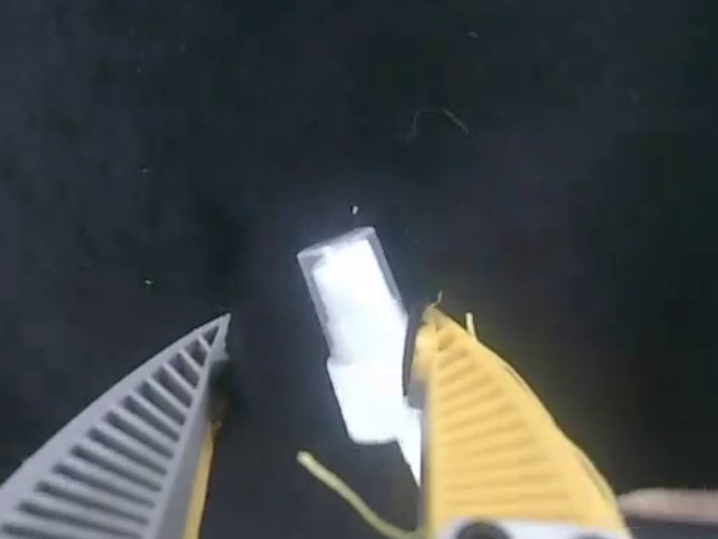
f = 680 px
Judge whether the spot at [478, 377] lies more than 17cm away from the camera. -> no
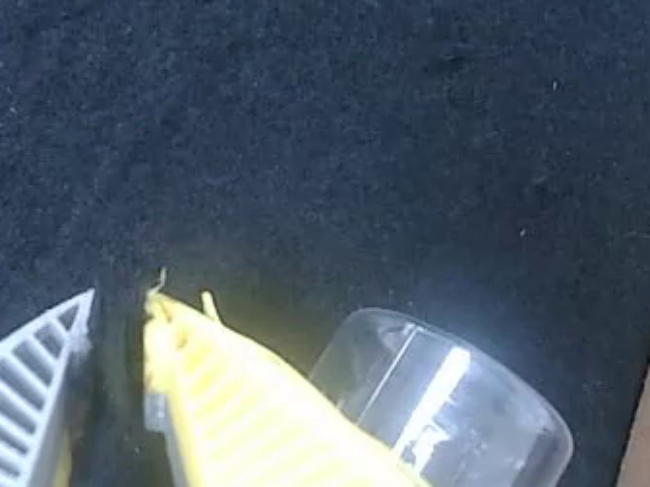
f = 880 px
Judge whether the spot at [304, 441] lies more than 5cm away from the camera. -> yes
